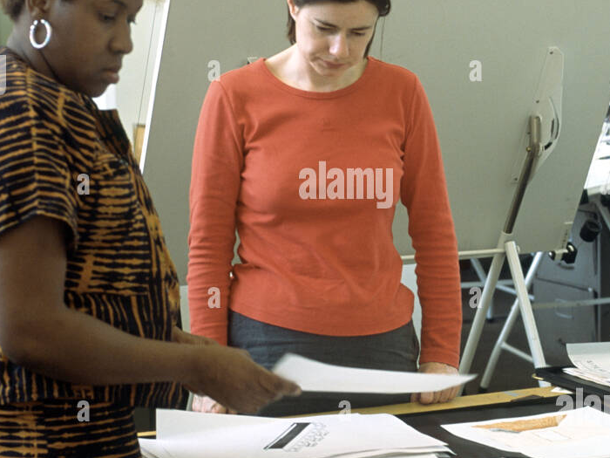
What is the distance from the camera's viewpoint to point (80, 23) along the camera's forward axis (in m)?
1.02

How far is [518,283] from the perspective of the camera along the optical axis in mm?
2619

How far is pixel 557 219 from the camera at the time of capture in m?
2.79

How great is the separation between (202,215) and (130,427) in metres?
0.69

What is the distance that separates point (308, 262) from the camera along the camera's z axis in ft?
5.65

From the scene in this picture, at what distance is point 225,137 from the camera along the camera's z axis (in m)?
1.74

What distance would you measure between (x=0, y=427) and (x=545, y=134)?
1743 millimetres

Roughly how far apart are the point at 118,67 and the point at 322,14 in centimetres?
67

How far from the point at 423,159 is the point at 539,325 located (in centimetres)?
320

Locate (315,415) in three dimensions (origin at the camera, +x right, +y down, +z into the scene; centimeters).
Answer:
(1, 24, 147)

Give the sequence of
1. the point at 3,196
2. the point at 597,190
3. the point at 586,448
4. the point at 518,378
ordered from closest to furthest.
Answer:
the point at 3,196
the point at 586,448
the point at 597,190
the point at 518,378

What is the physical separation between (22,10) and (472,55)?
5.12 ft

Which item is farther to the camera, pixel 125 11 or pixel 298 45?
pixel 298 45

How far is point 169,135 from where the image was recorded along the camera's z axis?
2.41 meters

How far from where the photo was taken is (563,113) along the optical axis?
102 inches

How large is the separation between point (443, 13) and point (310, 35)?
0.77 m

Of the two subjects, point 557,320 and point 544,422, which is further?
point 557,320

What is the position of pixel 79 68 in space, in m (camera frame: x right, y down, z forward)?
(-0.20, -0.14, 1.03)

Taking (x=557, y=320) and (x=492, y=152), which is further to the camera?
(x=557, y=320)

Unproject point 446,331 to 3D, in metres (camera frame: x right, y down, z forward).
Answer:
(0.22, 0.16, 1.80)

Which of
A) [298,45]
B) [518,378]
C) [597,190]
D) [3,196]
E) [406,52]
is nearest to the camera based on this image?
[3,196]

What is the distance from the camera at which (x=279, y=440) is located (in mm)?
1308

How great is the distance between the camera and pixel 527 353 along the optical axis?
16.1ft
